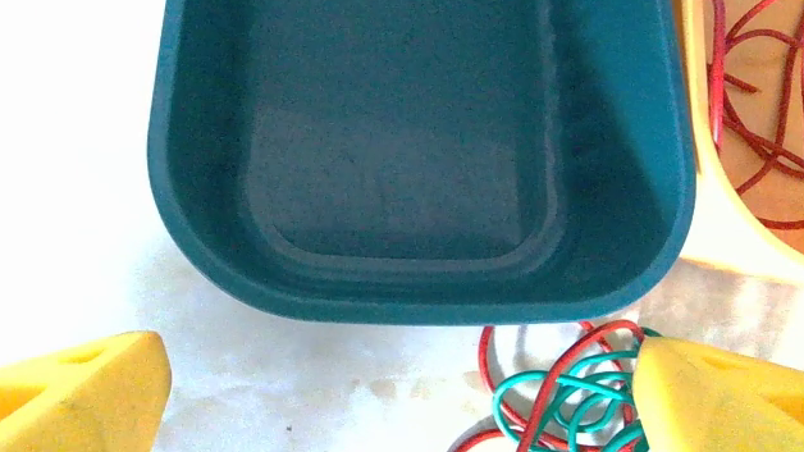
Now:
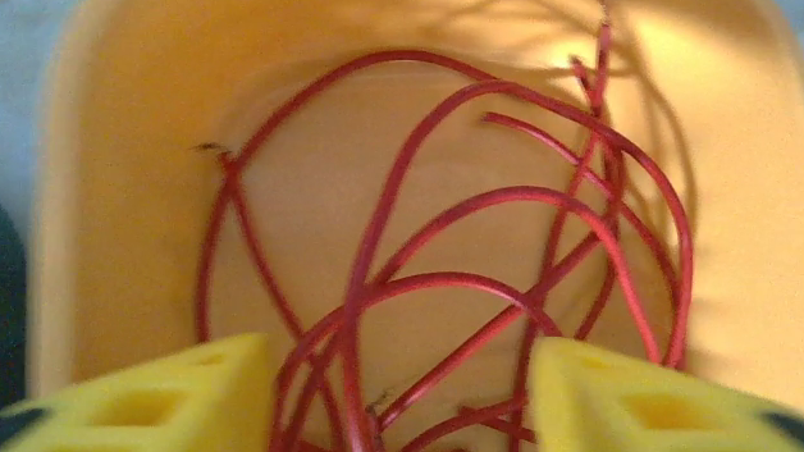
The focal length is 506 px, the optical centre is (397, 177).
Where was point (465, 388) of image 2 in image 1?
[752, 56]
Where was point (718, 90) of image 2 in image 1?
out of view
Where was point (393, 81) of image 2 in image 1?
out of view
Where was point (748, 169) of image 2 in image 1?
out of view
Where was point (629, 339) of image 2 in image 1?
out of view
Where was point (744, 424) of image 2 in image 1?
on the gripper
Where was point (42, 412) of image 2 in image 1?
on the gripper
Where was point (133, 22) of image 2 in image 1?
out of view
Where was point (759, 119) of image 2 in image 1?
out of view
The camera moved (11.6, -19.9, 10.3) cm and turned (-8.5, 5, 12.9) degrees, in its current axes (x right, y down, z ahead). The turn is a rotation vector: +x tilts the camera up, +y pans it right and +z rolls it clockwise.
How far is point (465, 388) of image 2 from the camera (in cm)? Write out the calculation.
In image 1: (752, 56)
Lens distortion: small
Corrected for the turn = (752, 56) rotated by (8.5, -5, -12.9) degrees = (665, -91)
Shift in y = -91 - 388 = -479 px
Pixels from centre = -91 - 177 = -268 px
Depth = (focal length * move down - pixels from centre * move ahead) / shift = (506 * (-19.9) - (-268) * 10.3) / (-479) = (-10069.4 - (-2760.4)) / (-479) = -7309 / (-479) = 15.3 cm
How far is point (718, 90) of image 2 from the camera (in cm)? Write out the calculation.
In image 1: out of view, so can't triangulate
Estimated depth ~ 13.1 cm
